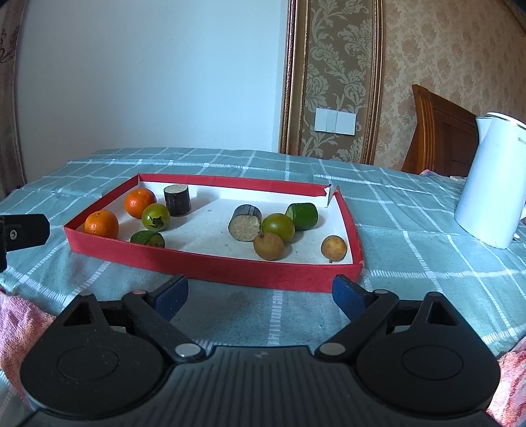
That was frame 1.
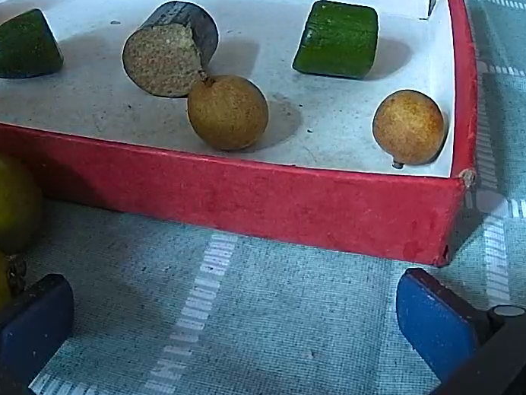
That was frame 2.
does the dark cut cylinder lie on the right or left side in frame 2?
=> Left.
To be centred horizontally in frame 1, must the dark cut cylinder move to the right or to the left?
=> Right.
